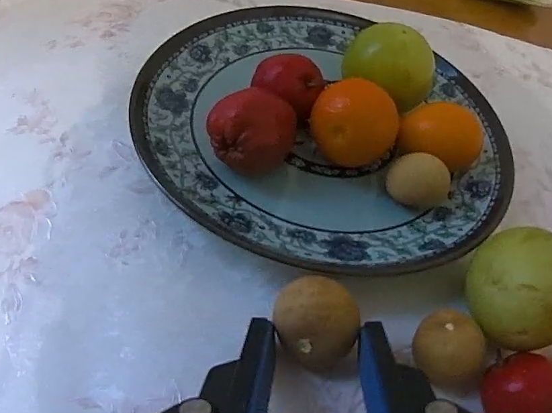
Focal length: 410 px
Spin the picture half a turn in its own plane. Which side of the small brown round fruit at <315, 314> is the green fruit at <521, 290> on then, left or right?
left
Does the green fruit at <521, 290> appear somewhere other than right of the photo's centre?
no
